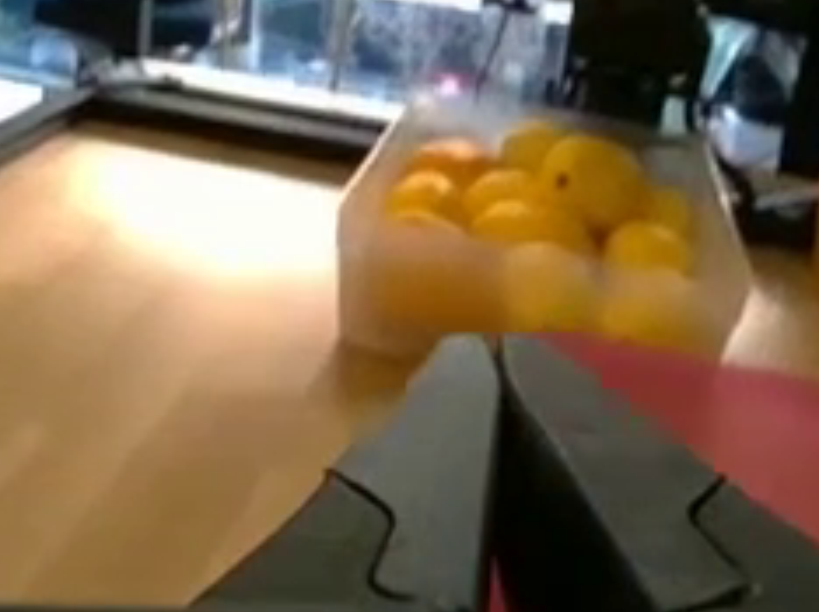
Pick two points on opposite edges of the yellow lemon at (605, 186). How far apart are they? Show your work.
Actual span ≈ 5.5 cm
Opposite edges: (557, 146), (635, 211)
Span in pixels = √((635 − 557)² + (211 − 146)²) = 102 px
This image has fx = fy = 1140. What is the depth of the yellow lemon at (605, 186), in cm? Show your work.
Distance from the camera = focal length × actual span ÷ span in pixels = 1140 × 5.5 ÷ 102 = 61.5 cm
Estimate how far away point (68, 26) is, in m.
2.769
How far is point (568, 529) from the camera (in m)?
0.073
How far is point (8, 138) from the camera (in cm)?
69.9
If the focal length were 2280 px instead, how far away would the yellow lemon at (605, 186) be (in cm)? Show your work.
Distance from the camera = focal length × actual span ÷ span in pixels = 2280 × 5.5 ÷ 102 = 122.9 cm
